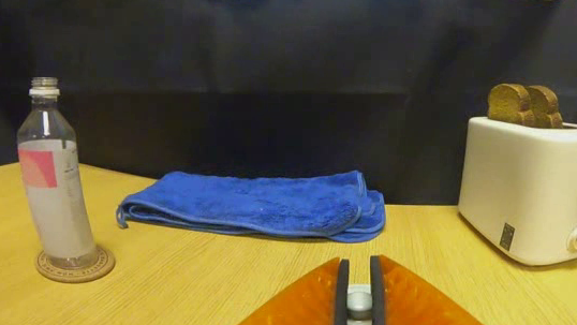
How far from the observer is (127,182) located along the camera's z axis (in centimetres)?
60.8

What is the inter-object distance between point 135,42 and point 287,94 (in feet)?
1.02

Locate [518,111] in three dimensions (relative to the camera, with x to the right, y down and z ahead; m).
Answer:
(0.257, -0.059, 0.319)

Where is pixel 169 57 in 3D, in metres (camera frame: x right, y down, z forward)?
(-0.211, -0.194, 0.542)

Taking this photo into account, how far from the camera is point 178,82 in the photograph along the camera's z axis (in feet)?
1.81

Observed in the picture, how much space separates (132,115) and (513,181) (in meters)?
0.62

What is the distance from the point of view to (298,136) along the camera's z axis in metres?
0.53

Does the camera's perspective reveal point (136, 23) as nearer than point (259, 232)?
No

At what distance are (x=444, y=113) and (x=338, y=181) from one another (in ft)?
0.66

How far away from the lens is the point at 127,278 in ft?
0.98

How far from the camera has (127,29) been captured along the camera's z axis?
0.55 metres

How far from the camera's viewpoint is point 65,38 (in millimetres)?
583

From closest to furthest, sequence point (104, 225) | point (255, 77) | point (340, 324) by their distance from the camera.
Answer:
point (340, 324) < point (104, 225) < point (255, 77)

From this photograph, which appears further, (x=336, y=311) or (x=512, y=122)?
(x=512, y=122)

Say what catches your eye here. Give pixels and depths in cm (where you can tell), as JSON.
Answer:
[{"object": "round coaster", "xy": [75, 275]}, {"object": "wooden table", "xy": [182, 308], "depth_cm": 26.4}, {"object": "white toaster", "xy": [537, 189], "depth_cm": 26.0}, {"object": "clear water bottle", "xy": [56, 189]}, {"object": "folded blue towel", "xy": [251, 205], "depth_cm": 44.5}]

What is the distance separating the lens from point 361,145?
51.4cm

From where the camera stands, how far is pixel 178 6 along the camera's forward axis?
513 mm

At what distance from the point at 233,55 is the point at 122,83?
239 mm
